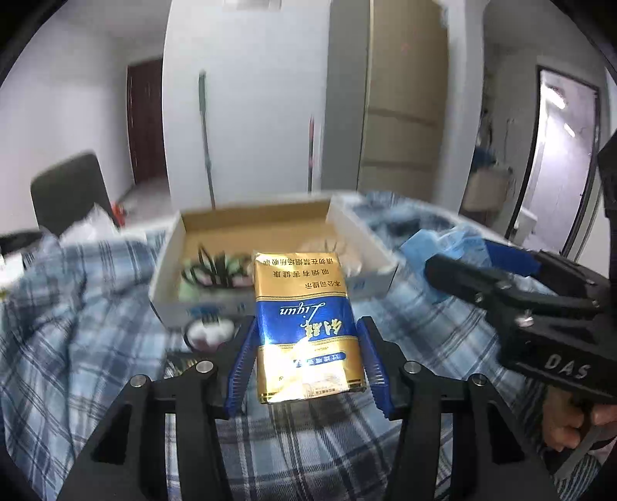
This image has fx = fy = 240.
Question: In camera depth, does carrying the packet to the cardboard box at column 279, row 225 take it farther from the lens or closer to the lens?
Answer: farther

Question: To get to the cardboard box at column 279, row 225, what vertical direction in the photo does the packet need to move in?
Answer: up

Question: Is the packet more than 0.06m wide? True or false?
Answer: False

